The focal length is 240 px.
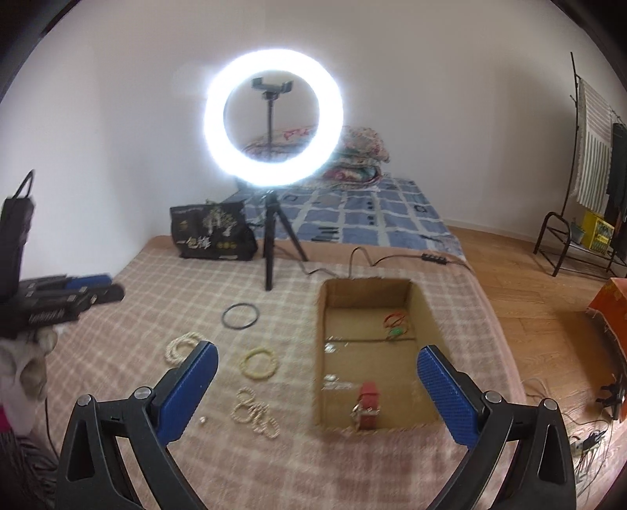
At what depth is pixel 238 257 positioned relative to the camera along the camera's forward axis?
58.2 centimetres

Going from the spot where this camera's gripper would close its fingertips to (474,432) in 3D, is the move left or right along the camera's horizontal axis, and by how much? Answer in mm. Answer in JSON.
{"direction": "right", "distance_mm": 50}

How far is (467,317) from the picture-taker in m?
0.40

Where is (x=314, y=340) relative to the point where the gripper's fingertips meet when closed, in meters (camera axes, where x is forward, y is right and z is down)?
(0.253, -0.003, 0.074)

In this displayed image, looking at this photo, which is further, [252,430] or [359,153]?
[359,153]

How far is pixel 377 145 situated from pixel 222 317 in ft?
3.17

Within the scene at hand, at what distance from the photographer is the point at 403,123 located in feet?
4.19

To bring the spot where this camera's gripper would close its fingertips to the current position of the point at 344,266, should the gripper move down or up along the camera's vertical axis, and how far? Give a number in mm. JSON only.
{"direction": "up", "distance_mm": 50}

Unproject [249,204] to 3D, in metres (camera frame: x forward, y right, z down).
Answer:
(0.998, -0.286, -0.295)

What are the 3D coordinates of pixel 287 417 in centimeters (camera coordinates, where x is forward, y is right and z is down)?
(27.2, -3.6, 18.7)

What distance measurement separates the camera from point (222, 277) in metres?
0.53

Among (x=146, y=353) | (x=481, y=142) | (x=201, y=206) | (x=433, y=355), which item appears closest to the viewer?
(x=433, y=355)

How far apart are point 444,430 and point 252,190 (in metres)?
1.27

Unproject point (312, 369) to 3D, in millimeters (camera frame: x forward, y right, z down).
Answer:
(335, -4, 142)

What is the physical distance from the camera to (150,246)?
25.81 inches

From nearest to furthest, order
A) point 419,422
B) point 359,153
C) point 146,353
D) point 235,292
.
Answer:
point 419,422 < point 146,353 < point 235,292 < point 359,153

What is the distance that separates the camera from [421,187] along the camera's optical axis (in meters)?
1.50

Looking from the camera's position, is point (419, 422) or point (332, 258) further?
point (332, 258)

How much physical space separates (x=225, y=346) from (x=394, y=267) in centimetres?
40.7

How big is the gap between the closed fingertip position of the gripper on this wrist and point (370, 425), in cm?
16.6

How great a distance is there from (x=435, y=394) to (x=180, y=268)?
2.066ft

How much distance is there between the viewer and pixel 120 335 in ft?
1.19

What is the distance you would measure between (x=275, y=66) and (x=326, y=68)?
52.05 inches

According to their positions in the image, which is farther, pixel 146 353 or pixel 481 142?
pixel 481 142

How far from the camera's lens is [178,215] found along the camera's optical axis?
55.8 cm

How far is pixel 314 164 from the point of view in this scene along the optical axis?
0.39m

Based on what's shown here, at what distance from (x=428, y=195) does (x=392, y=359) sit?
4.980 feet
